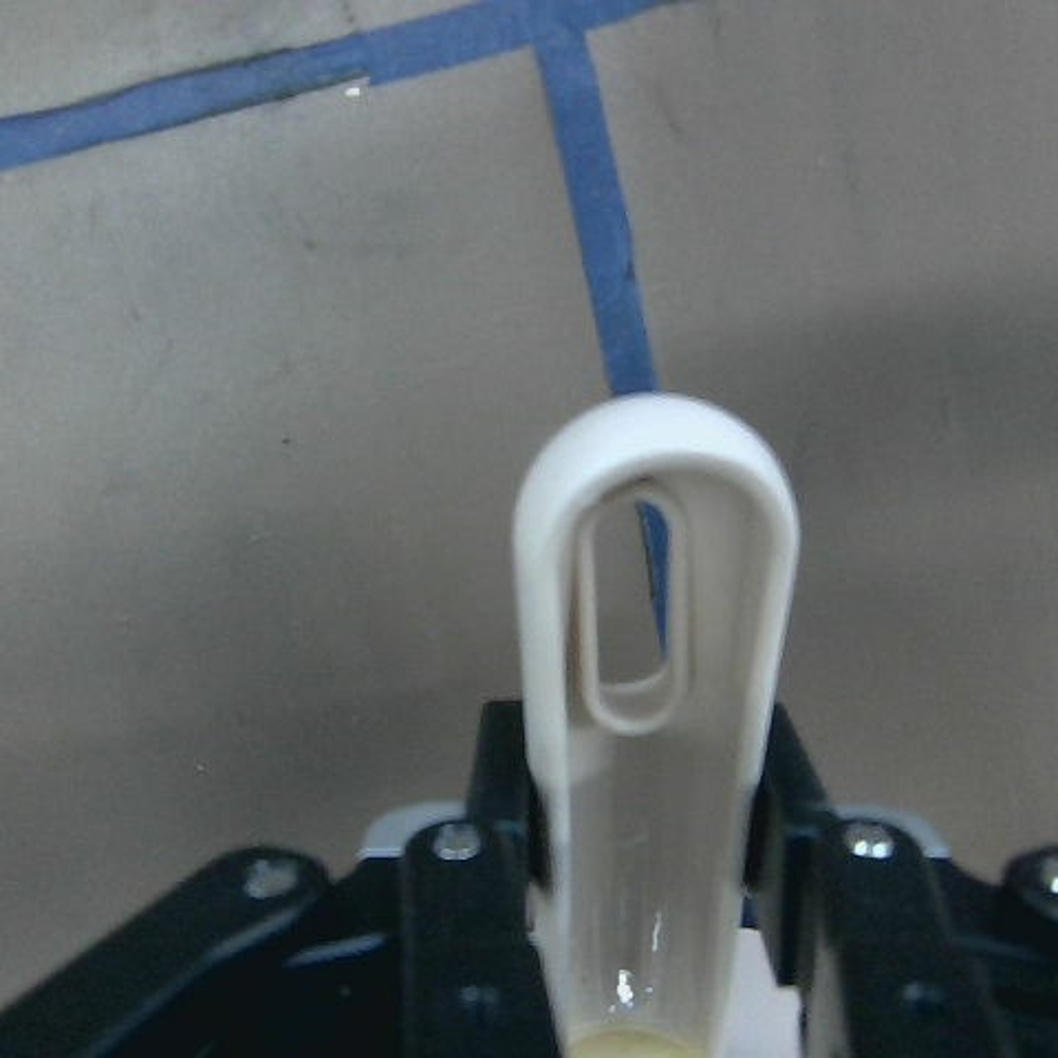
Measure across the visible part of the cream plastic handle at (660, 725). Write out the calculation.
Actual size ≈ 3.2 cm
Edge pixels: (527, 725), (765, 725)
Size in pixels = 765 − 527 = 238 px
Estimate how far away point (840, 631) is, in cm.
21.9
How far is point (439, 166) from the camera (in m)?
0.203
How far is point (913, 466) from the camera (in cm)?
21.0
